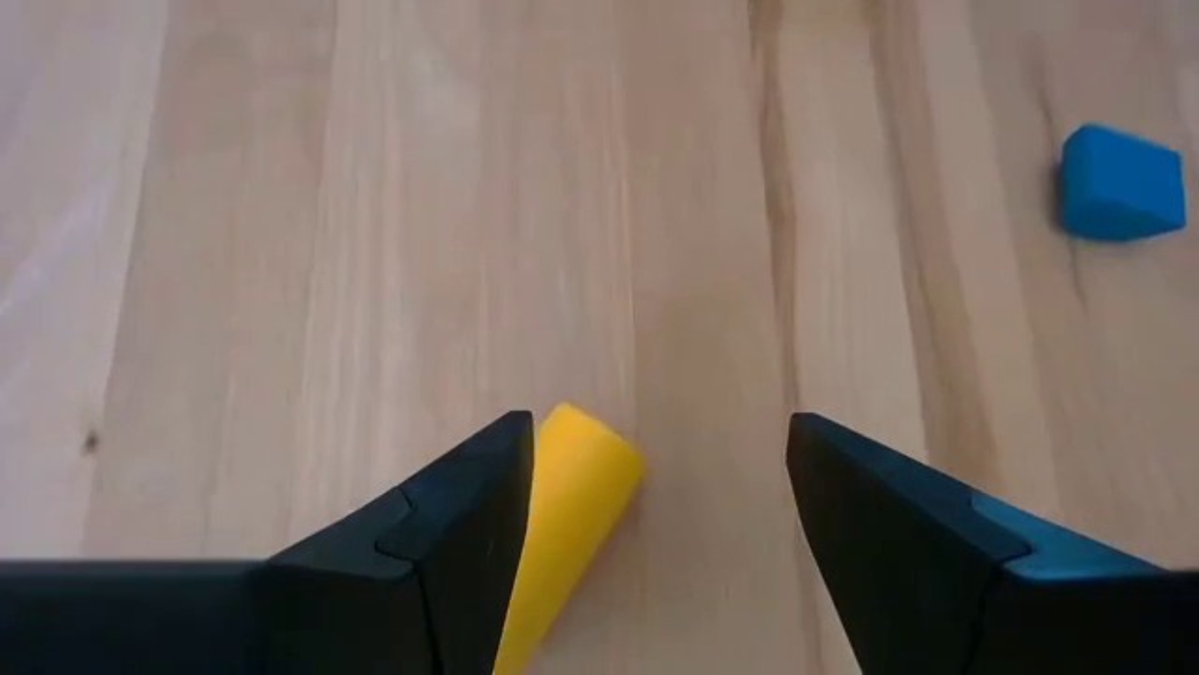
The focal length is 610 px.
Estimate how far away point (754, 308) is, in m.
0.19
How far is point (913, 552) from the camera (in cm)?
7.0
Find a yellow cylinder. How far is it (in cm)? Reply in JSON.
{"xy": [589, 467], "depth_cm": 14.4}
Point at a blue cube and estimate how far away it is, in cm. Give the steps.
Pixel: (1121, 171)
Endpoints: (1123, 132), (1123, 240)
Apparent span = 240 - 132 = 108 px
Real span ~ 3.7 cm
Depth = focal length * real span / apparent span = 610 * 3.7 / 108 = 20.9 cm
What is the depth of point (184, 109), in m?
0.17
